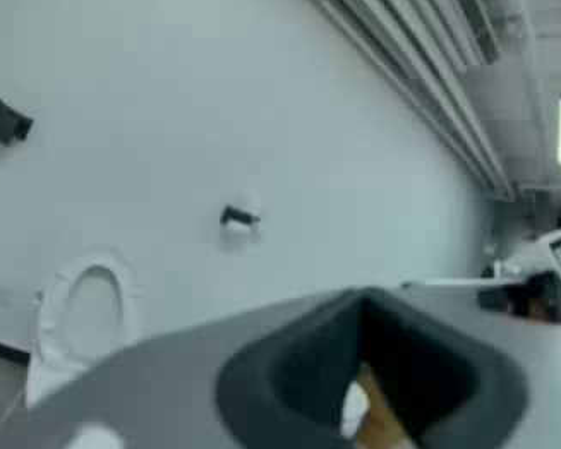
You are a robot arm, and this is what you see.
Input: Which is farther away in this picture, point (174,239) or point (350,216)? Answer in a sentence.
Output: Comparing how far point (174,239) and point (350,216) are from the camera, the farther is point (350,216).
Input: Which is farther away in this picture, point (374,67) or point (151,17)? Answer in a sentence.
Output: Comparing how far point (374,67) and point (151,17) are from the camera, the farther is point (374,67).
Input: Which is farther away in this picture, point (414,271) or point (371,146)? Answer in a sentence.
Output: Comparing how far point (414,271) and point (371,146) are from the camera, the farther is point (414,271).
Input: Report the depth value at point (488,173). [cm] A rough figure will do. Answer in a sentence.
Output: Point (488,173) appears at a camera distance of 252 cm.
